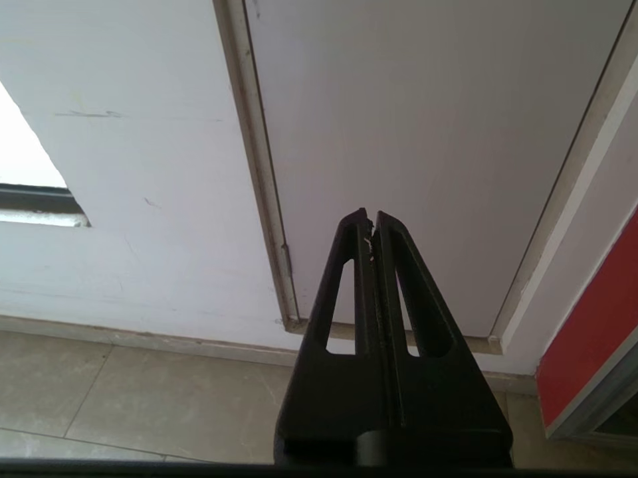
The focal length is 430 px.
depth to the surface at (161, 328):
129.5 centimetres
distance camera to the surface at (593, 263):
81.2 centimetres
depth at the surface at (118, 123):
79.0 centimetres
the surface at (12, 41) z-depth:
70.9 centimetres
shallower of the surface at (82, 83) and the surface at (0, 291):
the surface at (82, 83)
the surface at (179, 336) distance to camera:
131.2 centimetres
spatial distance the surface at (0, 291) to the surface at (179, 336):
54.3 centimetres
